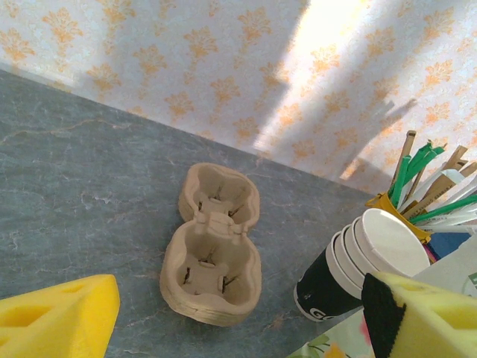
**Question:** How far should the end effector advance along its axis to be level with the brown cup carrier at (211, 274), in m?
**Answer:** 0.195

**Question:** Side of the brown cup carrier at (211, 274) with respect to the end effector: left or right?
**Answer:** left

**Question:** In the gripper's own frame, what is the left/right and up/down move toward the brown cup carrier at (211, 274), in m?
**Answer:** left by 0.032, down by 0.181

